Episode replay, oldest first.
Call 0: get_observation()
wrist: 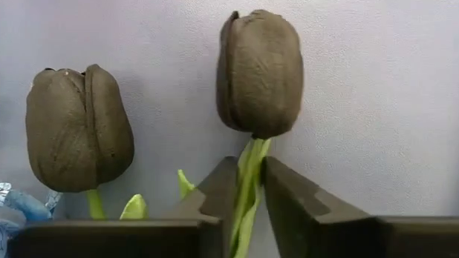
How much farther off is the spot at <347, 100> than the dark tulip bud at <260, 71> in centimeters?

3.6 cm

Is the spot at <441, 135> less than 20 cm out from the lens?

yes

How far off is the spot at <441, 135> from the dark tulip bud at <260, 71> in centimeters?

9.5 cm

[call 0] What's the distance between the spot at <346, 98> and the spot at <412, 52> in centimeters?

3.7 cm

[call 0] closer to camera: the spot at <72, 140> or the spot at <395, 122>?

the spot at <72, 140>

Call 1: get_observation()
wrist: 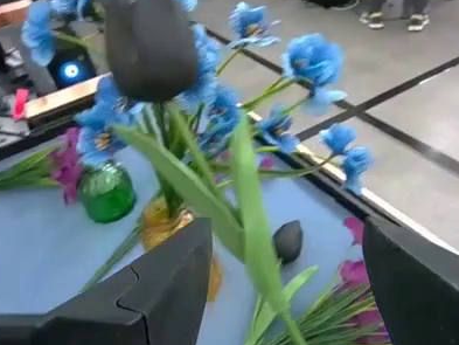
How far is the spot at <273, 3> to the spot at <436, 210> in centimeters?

291.0 cm

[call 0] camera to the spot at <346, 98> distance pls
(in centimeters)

10.9 cm

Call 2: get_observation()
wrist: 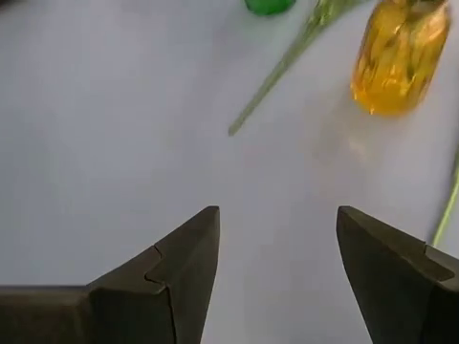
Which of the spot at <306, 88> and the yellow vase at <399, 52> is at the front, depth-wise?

the yellow vase at <399, 52>

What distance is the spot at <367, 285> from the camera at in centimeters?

8.3 cm

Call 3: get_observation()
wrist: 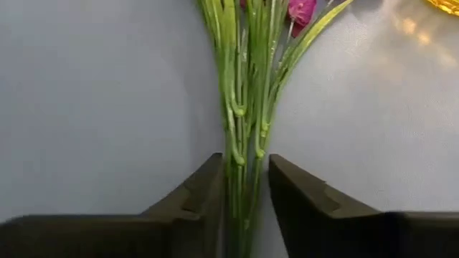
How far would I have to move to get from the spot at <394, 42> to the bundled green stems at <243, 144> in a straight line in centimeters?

12.5 cm

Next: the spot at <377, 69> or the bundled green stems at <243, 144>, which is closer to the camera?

the bundled green stems at <243, 144>

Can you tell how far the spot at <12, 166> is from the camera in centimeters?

9.8 cm

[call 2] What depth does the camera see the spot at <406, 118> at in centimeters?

26.5 cm

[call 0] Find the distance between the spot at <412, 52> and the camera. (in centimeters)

10.8 cm

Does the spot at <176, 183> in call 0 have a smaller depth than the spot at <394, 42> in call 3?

yes

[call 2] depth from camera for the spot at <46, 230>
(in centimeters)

32.4 cm

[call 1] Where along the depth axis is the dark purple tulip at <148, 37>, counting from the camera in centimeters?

15.3 cm

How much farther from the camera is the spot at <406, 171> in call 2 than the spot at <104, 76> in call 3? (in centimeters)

12.9 cm

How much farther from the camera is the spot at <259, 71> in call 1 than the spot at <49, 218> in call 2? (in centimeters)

227.7 cm

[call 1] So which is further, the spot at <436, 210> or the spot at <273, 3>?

the spot at <273, 3>

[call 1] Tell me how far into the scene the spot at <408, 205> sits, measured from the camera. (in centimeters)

149.0 cm

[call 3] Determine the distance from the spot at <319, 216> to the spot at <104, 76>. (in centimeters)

11.8 cm

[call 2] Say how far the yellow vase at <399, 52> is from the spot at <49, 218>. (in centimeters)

34.7 cm

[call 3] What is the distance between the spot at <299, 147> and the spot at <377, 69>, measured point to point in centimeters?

7.4 cm

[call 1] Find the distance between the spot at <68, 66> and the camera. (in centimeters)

209.2 cm

